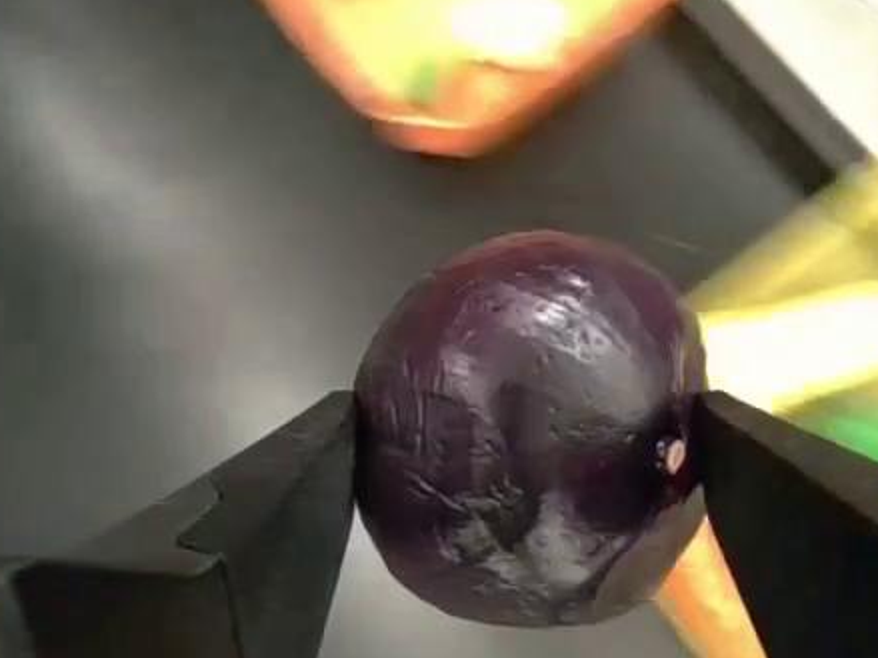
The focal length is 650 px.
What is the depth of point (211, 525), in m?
0.064
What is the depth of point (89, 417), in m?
0.284
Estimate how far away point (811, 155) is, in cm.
30.4
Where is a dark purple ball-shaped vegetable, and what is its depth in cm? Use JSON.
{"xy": [531, 425], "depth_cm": 8.9}
